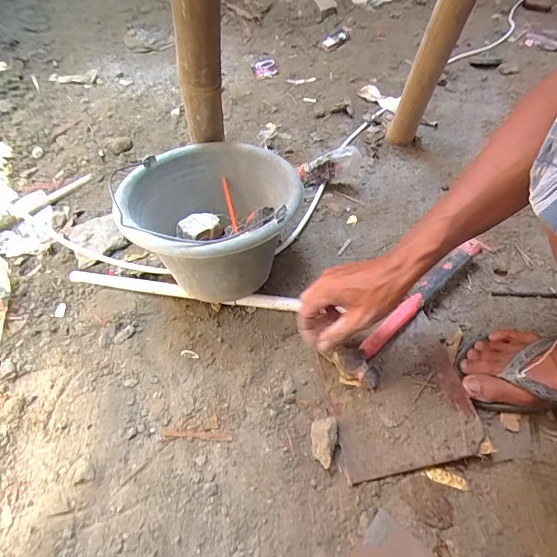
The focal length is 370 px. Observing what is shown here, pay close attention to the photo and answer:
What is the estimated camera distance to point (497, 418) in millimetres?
472

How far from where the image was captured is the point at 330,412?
0.487 m

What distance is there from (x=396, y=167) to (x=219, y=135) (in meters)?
0.389

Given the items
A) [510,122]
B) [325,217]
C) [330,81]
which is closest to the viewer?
[510,122]

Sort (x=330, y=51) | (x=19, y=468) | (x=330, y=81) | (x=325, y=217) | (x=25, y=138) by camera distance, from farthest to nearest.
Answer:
1. (x=330, y=51)
2. (x=330, y=81)
3. (x=25, y=138)
4. (x=325, y=217)
5. (x=19, y=468)

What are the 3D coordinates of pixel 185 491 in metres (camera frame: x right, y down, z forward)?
(-0.112, 0.257, 0.449)

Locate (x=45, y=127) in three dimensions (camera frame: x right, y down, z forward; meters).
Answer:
(-0.574, -0.371, 0.917)

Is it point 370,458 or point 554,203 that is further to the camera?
point 370,458

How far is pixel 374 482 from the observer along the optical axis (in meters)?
0.436

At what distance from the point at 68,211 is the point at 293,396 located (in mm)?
589

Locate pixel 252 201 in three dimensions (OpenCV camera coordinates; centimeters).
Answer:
(-4.5, -13.4, 64.6)

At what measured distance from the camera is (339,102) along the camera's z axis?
0.913 meters

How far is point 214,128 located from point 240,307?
0.289 metres

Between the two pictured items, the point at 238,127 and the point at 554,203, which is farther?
the point at 238,127

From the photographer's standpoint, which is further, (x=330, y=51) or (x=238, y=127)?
(x=330, y=51)

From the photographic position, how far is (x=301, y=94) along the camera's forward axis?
3.227ft

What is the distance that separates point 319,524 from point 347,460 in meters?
0.075

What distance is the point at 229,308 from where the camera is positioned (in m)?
0.609

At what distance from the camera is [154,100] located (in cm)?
97.7

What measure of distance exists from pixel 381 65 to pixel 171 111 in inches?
23.34

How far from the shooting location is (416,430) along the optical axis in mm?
454

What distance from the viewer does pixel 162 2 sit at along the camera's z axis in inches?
50.71

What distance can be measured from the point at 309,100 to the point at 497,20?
70.7 cm
